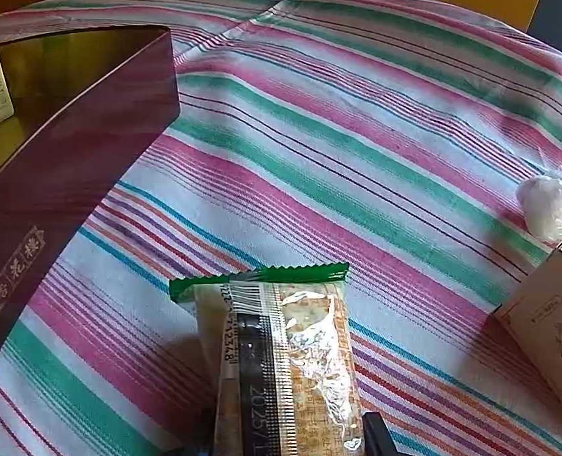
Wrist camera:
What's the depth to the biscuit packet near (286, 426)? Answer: 89 millimetres.
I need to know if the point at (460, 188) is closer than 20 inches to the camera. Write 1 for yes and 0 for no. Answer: 1
